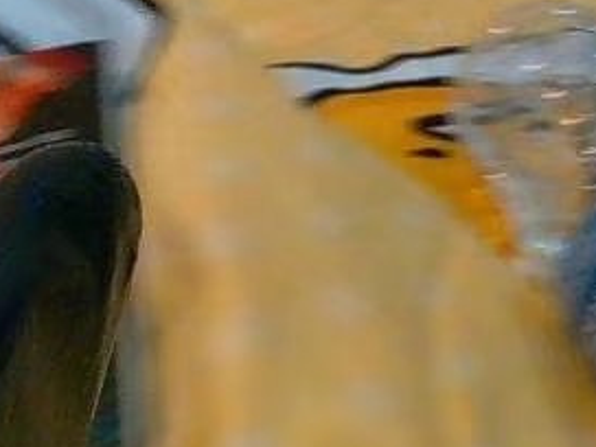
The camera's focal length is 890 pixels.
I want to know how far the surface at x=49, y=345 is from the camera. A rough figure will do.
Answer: 8 centimetres.
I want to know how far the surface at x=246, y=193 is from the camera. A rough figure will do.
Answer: 22 centimetres.
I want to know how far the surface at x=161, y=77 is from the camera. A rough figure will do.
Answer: 25 centimetres.
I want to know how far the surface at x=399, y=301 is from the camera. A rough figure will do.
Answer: 21 centimetres.
